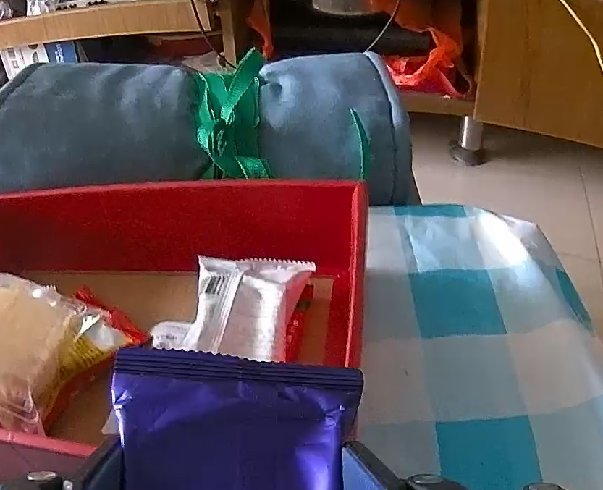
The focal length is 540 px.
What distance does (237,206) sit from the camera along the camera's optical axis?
0.329 metres

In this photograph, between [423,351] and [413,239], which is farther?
[413,239]

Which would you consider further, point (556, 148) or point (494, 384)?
point (556, 148)

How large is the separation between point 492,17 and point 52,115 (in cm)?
60.5

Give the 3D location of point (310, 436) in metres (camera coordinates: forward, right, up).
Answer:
(0.132, 0.003, -0.049)

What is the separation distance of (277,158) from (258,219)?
0.087 meters

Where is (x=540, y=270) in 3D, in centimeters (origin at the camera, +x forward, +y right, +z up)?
(33.6, 16.0, -1.2)

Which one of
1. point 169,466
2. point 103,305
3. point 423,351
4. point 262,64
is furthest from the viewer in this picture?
point 262,64

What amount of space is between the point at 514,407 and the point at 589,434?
0.047 meters

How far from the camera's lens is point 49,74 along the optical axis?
0.433 metres

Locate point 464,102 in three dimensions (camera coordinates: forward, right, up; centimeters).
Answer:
(84.2, 27.0, 23.9)

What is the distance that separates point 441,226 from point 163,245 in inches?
7.67

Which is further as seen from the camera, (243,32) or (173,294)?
(243,32)

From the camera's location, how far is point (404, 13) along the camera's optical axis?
80.7 cm

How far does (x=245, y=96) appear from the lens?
0.420 meters

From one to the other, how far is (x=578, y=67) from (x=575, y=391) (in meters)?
0.595

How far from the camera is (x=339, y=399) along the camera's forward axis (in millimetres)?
140

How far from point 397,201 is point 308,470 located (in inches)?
11.99

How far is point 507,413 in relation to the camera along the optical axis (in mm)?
270

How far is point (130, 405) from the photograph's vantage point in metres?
0.131

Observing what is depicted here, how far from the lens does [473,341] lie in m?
0.307

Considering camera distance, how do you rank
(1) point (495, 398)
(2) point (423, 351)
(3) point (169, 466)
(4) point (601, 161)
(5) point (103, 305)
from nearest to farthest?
(3) point (169, 466) < (1) point (495, 398) < (2) point (423, 351) < (5) point (103, 305) < (4) point (601, 161)

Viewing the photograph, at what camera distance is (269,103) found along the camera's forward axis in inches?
17.02
